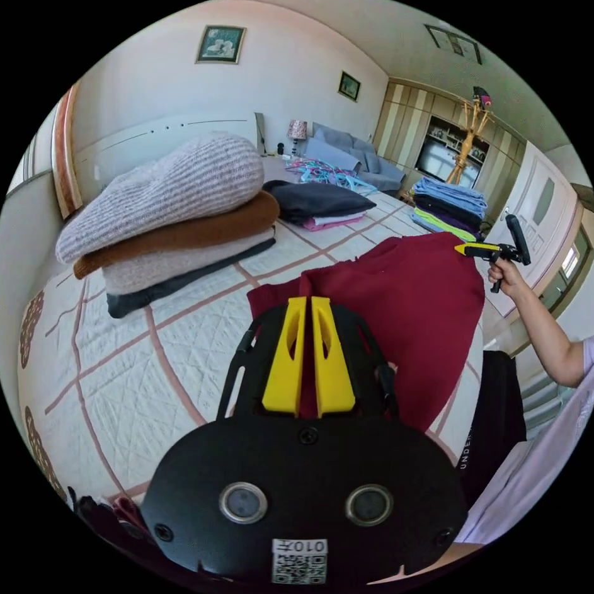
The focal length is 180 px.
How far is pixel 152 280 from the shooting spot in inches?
9.31

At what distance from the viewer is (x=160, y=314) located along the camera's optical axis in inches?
9.91

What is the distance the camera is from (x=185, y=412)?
169mm

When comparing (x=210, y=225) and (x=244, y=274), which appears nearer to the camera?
(x=210, y=225)

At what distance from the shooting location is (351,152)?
2289 mm

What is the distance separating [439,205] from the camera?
63.2 cm

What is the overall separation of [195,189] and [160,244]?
0.309ft

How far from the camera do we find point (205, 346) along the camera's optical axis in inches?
9.19

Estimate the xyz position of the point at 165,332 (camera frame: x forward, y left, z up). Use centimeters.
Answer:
(23.3, 21.0, -5.6)

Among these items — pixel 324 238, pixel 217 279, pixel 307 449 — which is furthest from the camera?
pixel 324 238

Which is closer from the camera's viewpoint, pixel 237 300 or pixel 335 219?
pixel 237 300

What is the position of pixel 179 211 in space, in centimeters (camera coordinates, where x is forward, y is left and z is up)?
(19.6, 16.3, 11.9)

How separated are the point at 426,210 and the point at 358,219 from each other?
1.561 ft

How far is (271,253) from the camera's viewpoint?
0.39 meters

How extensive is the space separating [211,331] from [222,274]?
0.12m

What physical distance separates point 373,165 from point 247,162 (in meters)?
3.76

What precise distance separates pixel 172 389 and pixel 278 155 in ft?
8.67

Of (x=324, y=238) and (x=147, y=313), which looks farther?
(x=324, y=238)

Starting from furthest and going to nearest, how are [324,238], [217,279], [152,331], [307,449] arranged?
[324,238]
[217,279]
[152,331]
[307,449]

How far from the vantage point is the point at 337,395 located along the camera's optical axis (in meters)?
0.06

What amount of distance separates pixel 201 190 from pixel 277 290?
202mm

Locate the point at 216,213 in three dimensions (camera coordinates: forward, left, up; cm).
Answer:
(25.7, 13.3, 13.9)

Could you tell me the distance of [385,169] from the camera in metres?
2.85
